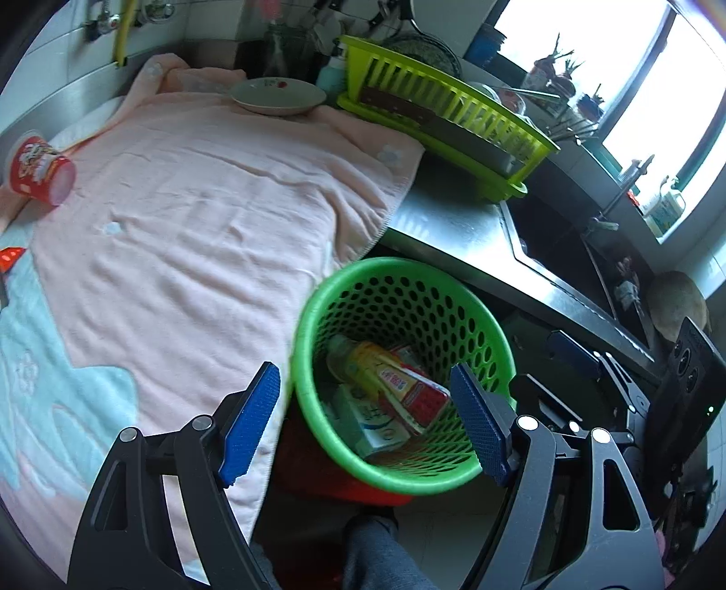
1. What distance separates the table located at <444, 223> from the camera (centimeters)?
38.1 centimeters
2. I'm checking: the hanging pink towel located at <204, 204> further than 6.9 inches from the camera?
Yes
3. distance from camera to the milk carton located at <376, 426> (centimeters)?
33.8 centimeters
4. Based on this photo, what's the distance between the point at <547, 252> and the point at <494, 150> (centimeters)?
53.6 centimeters
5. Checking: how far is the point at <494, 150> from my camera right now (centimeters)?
39.2 centimeters
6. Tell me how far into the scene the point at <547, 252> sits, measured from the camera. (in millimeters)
762 millimeters
